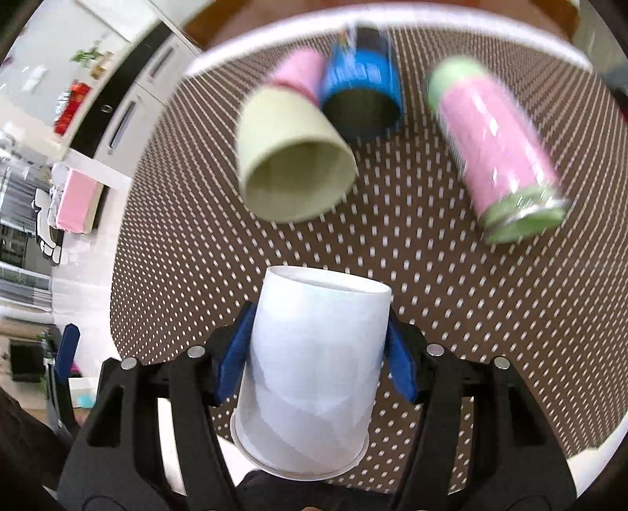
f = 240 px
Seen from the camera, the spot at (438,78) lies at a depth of 5 in.
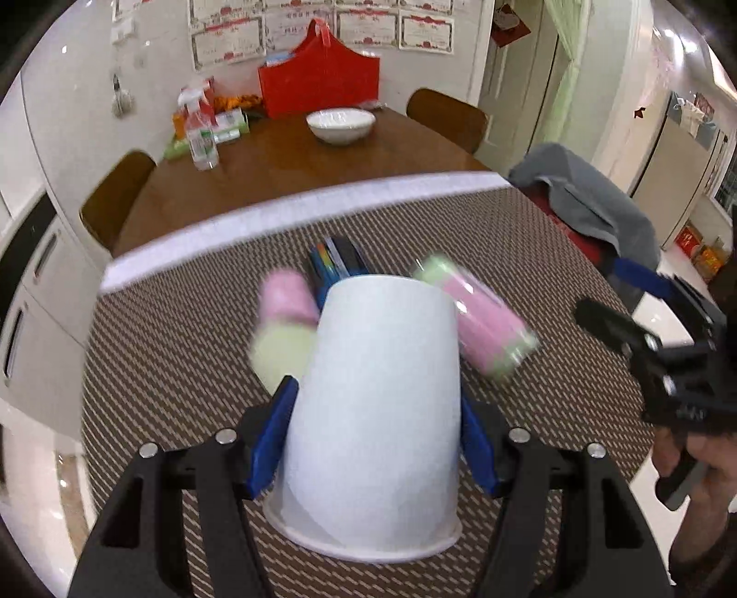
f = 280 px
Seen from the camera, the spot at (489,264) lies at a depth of 15 in.
